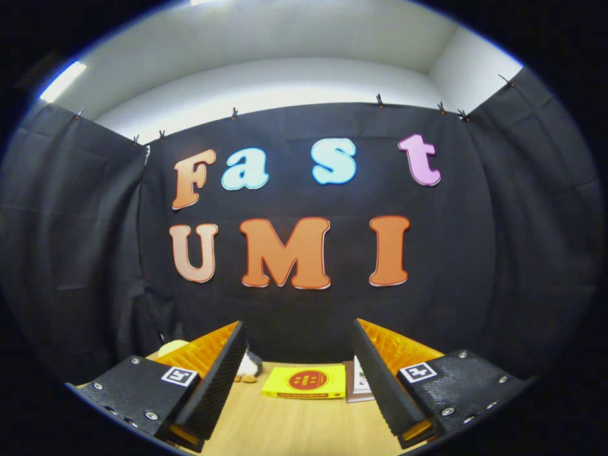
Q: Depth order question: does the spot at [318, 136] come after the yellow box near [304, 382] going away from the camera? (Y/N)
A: Y
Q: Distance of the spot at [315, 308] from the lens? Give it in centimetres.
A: 79.8 cm
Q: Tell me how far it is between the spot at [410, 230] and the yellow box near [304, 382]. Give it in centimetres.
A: 75.1 cm
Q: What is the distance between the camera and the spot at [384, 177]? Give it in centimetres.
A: 82.0 cm
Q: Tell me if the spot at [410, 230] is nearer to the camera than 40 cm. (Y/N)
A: N
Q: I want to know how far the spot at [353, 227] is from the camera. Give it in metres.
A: 0.813 m
